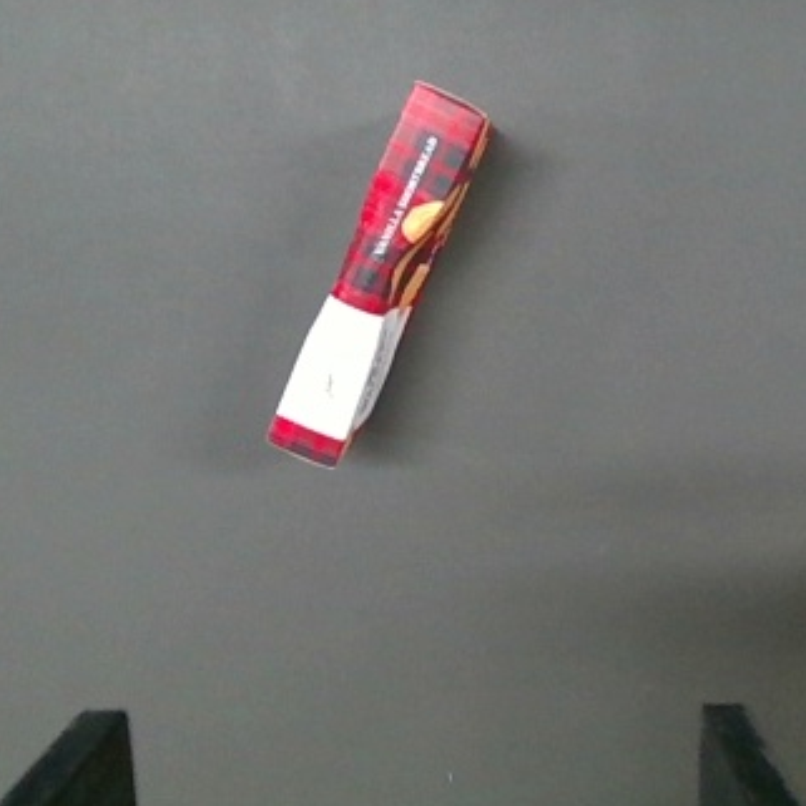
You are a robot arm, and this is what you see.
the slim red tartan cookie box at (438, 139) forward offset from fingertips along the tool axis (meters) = 0.366
